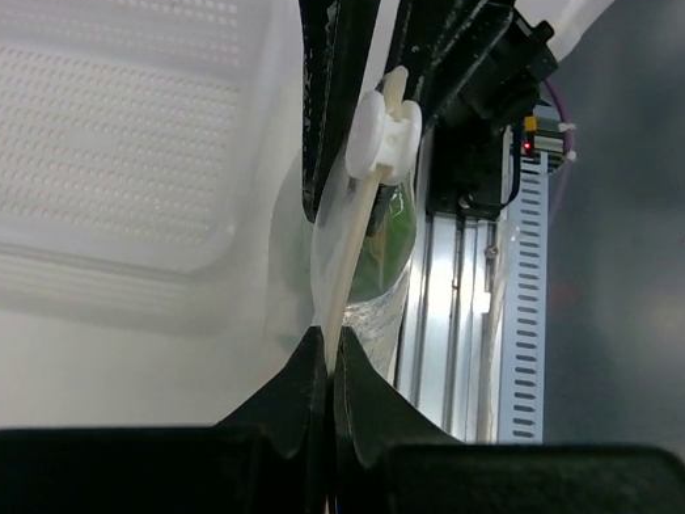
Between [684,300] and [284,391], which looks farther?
[684,300]

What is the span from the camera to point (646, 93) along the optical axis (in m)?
0.550

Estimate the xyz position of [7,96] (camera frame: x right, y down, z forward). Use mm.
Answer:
(-325, -156, 487)

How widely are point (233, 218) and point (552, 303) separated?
0.969ft

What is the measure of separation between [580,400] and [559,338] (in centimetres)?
5.5

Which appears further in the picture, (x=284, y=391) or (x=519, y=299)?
(x=519, y=299)

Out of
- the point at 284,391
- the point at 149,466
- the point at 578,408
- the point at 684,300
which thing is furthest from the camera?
the point at 684,300

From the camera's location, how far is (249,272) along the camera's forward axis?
45.8 cm

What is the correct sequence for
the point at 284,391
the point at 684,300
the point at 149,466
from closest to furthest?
the point at 149,466 → the point at 284,391 → the point at 684,300

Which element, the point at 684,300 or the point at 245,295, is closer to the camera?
the point at 245,295

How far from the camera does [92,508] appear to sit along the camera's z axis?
0.031 m

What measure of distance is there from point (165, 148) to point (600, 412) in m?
0.461

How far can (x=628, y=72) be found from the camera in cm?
55.6

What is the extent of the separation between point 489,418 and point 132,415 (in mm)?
299

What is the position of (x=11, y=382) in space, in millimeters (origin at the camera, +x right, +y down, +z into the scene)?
(-277, 105, 413)

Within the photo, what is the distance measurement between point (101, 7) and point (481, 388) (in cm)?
48.6

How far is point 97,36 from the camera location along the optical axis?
496 mm

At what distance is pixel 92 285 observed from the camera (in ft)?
1.451

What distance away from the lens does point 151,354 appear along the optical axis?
42.9 cm

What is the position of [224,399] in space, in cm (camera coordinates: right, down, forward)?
(-9.9, 12.0, 42.3)

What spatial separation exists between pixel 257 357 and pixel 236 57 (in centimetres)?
28.4

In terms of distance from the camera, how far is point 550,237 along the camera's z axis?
490 millimetres

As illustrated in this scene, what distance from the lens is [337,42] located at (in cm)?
10.9
